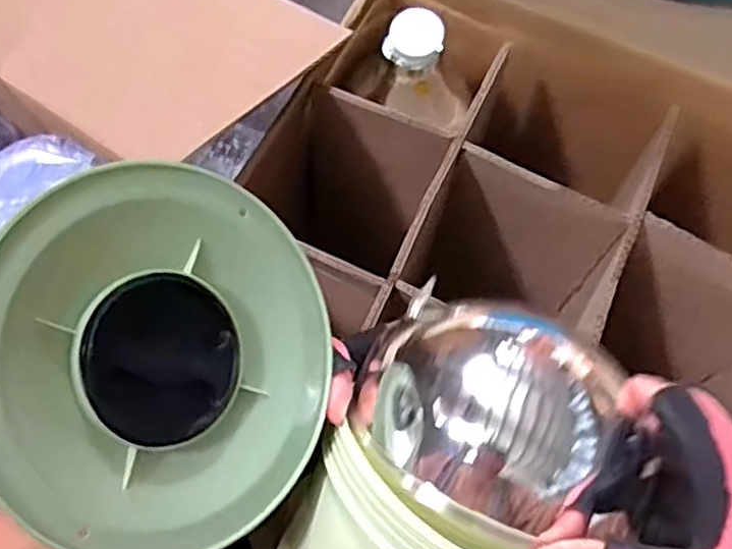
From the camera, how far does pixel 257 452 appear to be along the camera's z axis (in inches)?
11.77

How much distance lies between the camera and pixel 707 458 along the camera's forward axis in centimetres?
27.3

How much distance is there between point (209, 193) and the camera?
0.292 m

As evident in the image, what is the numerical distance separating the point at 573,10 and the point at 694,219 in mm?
234

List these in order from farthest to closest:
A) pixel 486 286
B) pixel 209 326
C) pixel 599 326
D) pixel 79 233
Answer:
pixel 486 286
pixel 599 326
pixel 209 326
pixel 79 233

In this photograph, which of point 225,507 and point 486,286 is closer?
point 225,507

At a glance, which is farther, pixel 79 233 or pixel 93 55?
pixel 93 55

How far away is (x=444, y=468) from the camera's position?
31.1 cm

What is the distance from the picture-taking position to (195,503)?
10.93 inches

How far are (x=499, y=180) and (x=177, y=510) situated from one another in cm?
41.0

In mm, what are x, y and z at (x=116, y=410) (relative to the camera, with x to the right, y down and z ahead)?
(-98, 53, 264)

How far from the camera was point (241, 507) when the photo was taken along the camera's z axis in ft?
0.945

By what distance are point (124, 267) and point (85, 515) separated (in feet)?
0.318

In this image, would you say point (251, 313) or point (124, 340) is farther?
point (251, 313)

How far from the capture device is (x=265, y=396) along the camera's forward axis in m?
0.307

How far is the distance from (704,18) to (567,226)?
0.917 feet

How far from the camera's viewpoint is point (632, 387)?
1.042ft

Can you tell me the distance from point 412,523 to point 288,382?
0.274 ft

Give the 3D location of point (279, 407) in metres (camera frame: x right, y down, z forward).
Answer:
(-0.039, 0.059, 0.308)

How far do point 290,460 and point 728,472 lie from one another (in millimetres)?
168

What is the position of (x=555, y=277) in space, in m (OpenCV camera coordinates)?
(0.174, 0.003, 0.670)

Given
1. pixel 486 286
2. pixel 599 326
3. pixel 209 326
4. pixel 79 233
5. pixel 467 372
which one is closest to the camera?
pixel 79 233

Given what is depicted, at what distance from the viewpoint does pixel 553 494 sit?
0.303 meters
